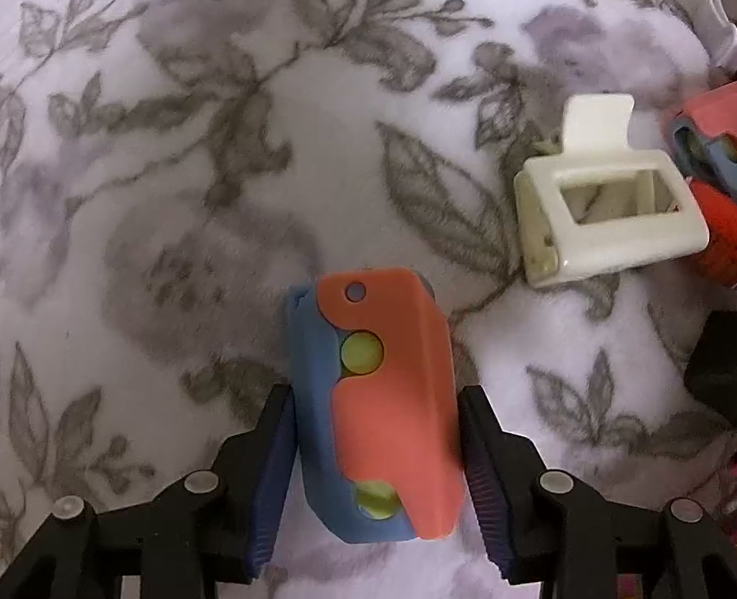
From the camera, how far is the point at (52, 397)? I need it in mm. Relative to the camera, the point at (52, 397) sits at a depth of 132 mm.
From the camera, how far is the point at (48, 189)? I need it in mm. Relative to the camera, the point at (48, 189) sits at a depth of 140 mm.
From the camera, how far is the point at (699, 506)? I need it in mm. Relative to the camera, the point at (699, 506) sits at a depth of 63 mm.
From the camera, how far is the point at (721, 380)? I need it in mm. Relative to the camera, the point at (721, 380) sits at a depth of 107 mm.
